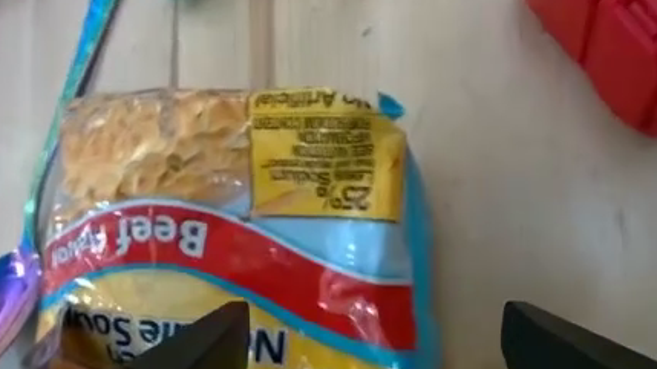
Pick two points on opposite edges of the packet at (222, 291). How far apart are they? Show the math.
Actual size ≈ 10.6 cm
Opposite edges: (44, 284), (430, 301)
Size in pixels = sqrt((430 - 44)^2 + (301 - 284)^2) = 386 px
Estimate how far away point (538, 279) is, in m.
0.132
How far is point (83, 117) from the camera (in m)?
0.146
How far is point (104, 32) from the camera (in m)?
0.212
